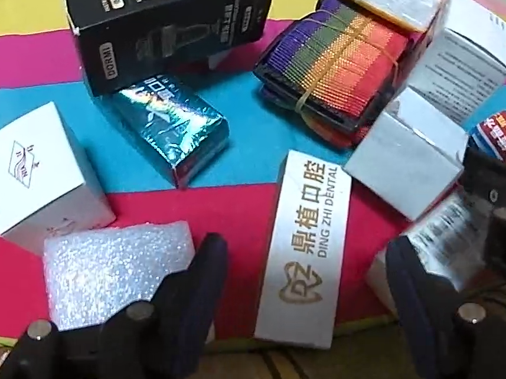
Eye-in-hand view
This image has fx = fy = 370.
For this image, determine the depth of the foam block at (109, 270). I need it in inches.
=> Approx. 4.6 in
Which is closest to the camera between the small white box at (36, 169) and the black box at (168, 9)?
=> The small white box
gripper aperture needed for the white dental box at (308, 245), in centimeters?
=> Approx. 3.2 cm
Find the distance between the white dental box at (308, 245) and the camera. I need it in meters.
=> Approx. 0.152 m
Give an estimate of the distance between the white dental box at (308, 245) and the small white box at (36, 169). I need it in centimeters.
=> Approx. 11.5 cm
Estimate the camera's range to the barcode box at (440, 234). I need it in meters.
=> Approx. 0.144 m
